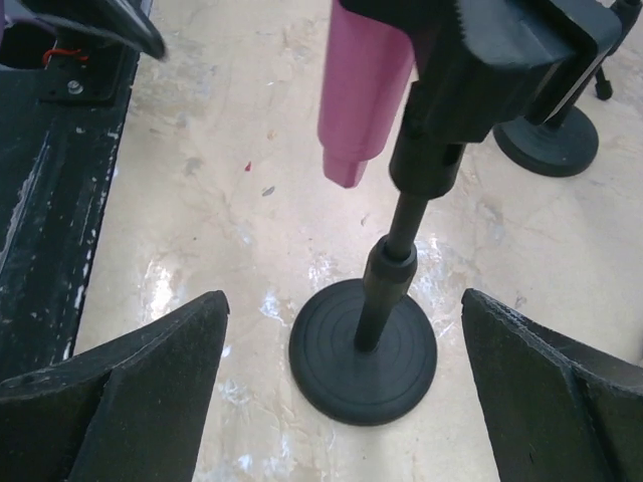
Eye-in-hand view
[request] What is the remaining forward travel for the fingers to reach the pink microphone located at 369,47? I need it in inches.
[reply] 2.3
